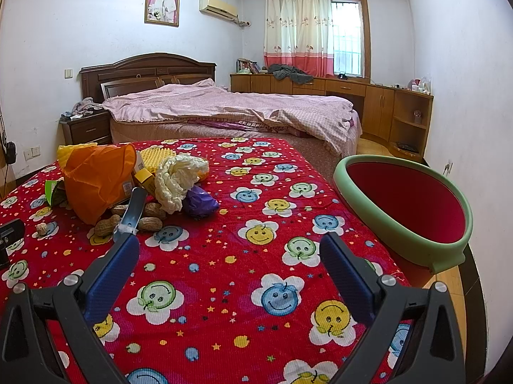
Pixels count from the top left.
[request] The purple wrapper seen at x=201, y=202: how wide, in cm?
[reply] roughly 3.3 centimetres
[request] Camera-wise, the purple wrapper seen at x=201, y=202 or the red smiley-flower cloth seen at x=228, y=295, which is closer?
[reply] The red smiley-flower cloth is nearer.
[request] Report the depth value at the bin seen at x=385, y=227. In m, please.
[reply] Maybe 0.173 metres.
